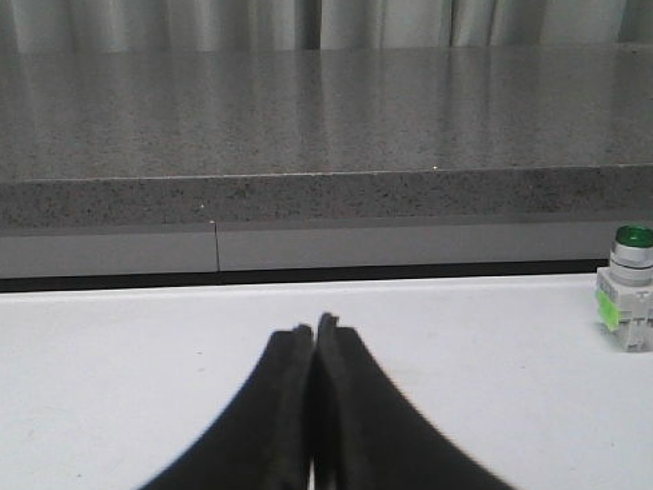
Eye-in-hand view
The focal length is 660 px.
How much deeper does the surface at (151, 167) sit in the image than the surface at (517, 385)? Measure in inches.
Approximately 3.5 inches
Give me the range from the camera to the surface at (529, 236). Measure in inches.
Approximately 21.2 inches
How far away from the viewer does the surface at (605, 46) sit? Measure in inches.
Approximately 41.2 inches
